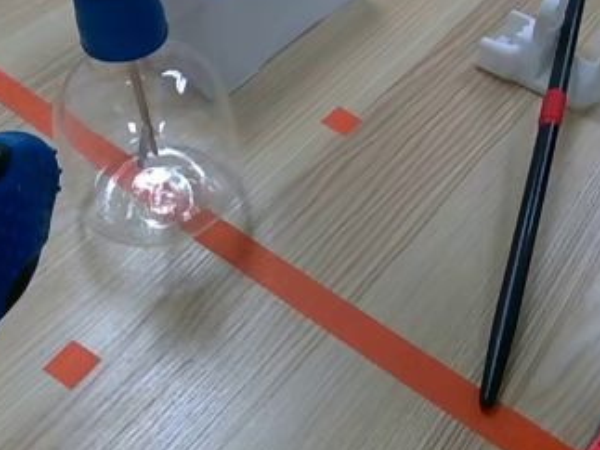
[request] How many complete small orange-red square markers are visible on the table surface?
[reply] Two markers.
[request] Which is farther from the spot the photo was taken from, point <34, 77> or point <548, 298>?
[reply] Point <34, 77>
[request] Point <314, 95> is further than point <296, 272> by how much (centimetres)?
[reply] 8.7 cm
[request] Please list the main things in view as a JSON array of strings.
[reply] ["clear glass vessel with a blue cap and a metal rod inside", "black rod with a red band", "white plastic holder", "orange-red strip", "small orange-red square markers", "plain pale grey or white object", "blue textured object at the left edge", "wood-grain table surface"]
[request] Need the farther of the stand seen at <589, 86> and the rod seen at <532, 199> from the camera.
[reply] The stand
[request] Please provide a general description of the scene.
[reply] The photograph shows a workspace with a light wood-grain surface, viewed from above at an angle. Several pieces of what appears to be laboratory equipment rest on it, and coloured markings run across the surface. Part of a blue object intrudes at the left edge.
